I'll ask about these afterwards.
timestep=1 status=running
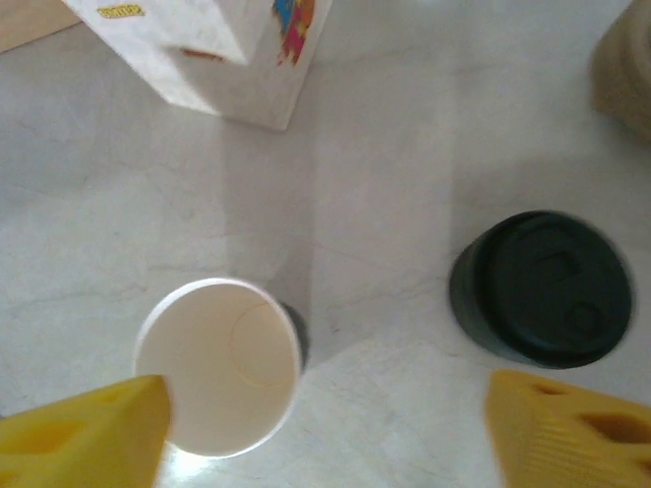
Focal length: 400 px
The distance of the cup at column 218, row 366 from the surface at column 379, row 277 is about 5.2 inches.
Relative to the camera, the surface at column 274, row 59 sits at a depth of 10.5 inches.
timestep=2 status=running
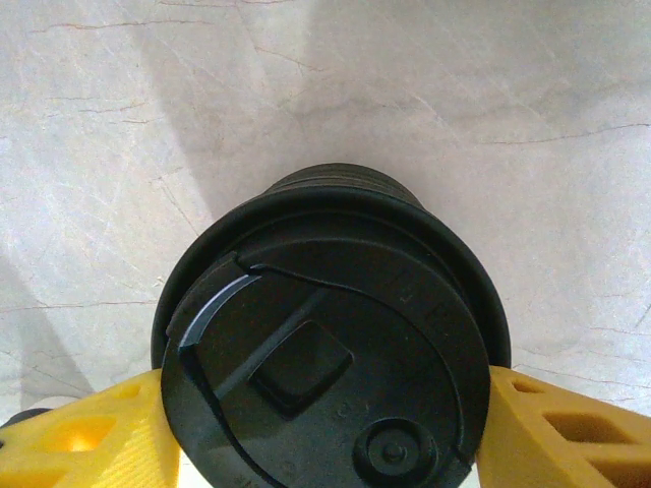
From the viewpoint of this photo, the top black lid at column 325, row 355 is 3.1 inches away.
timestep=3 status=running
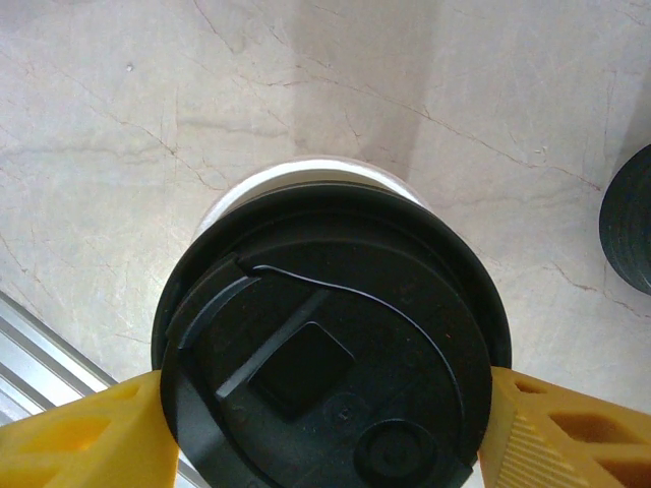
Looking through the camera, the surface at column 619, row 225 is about 7.6 inches away.
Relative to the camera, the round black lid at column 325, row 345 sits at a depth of 3.2 inches.
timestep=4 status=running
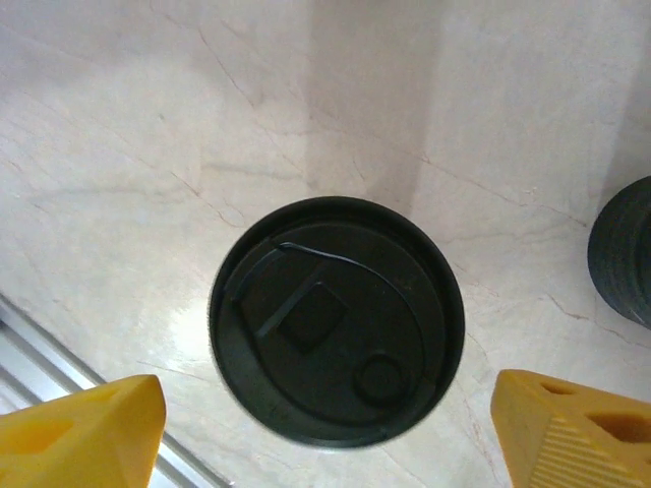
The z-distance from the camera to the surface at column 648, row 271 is 7.0 inches.
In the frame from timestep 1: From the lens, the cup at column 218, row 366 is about 11.1 inches away.
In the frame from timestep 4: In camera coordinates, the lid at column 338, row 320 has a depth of 5.0 inches.
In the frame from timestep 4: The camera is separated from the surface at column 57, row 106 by 10.6 inches.
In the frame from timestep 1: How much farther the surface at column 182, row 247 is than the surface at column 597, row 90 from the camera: 2.5 inches.
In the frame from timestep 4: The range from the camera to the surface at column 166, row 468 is 11.2 inches.
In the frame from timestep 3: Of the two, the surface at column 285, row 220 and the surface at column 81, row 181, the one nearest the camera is the surface at column 285, row 220.
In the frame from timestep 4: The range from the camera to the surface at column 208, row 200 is 10.3 inches.
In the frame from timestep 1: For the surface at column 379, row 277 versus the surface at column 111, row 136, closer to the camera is the surface at column 379, row 277.
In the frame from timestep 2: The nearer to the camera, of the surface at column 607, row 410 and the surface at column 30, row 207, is the surface at column 607, row 410.
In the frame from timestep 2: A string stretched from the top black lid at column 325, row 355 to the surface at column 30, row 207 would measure 6.8 inches.
